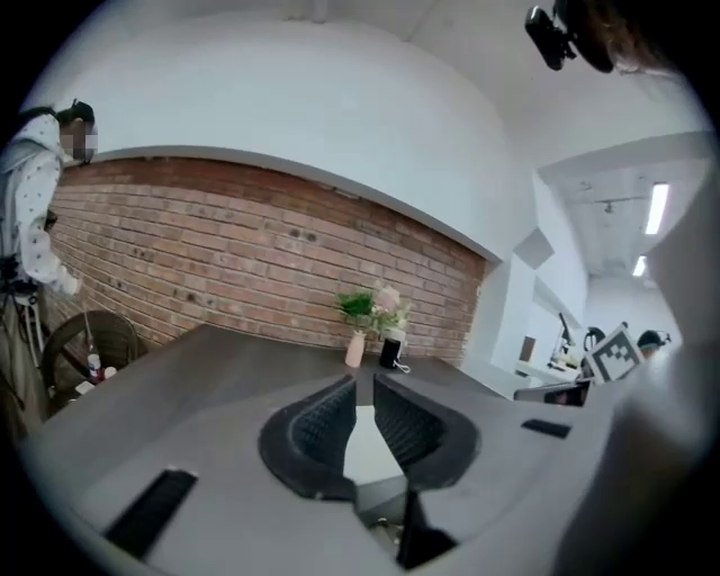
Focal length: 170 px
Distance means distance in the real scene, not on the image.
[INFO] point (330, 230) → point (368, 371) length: 58.6cm.
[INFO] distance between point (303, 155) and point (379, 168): 29.3cm.
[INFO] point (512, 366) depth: 90.7cm.
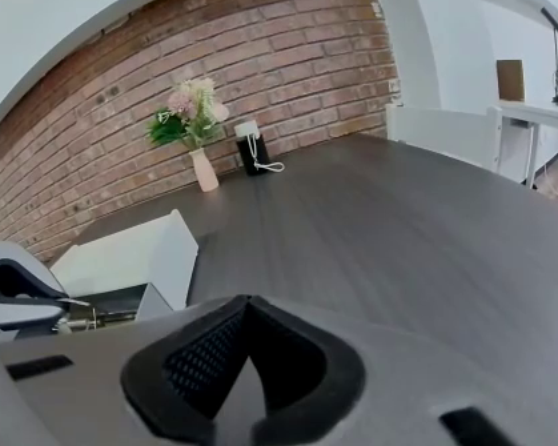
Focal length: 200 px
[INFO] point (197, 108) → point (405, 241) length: 49.8cm.
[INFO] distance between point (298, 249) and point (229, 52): 66.0cm.
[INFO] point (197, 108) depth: 41.4cm.
